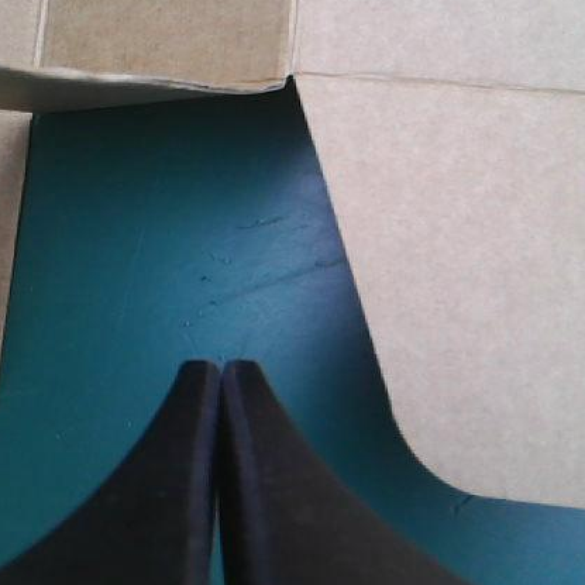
<question>Estimate how far the smooth teal-green cover @ x=179, y=240 sits to the left or right of the gripper tips. (Unit: cm)</question>
<answer>1.3 left</answer>
<question>How far does the arm still need to advance before the fingertips are even with the smooth teal-green cover @ x=179, y=240 (cm)? Just the number.</question>
<answer>11.7</answer>
